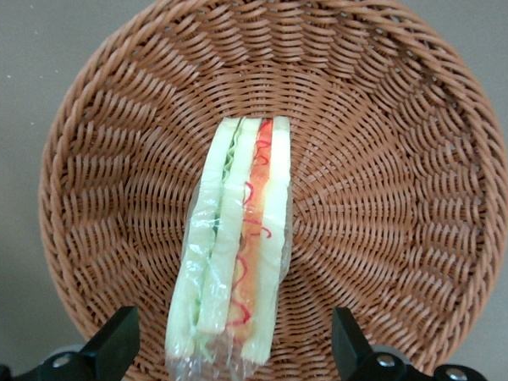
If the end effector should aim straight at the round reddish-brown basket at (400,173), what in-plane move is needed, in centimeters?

right 11.3, up 6.4

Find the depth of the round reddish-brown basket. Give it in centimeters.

23.9

